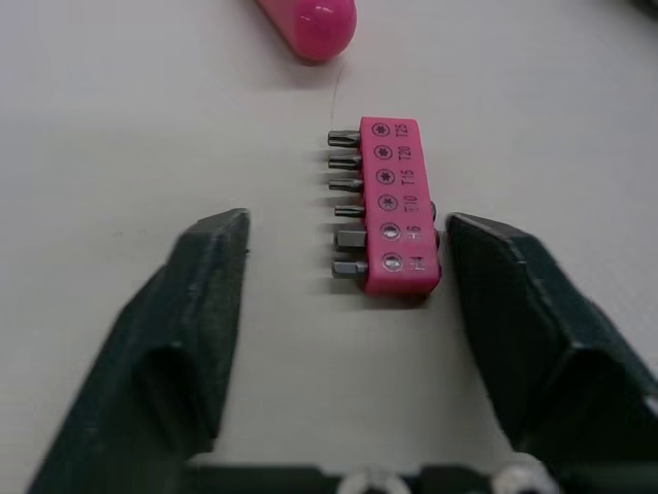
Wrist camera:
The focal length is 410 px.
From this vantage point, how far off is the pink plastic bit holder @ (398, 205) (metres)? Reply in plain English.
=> The pink plastic bit holder @ (398, 205) sits about 0.095 metres away.
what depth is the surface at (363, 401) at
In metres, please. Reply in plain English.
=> Approximately 0.082 metres.
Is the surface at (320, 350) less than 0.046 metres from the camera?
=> nope
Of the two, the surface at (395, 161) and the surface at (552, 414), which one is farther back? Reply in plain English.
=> Farther: the surface at (395, 161)
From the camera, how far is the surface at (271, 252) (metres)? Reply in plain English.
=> 0.098 metres from the camera.
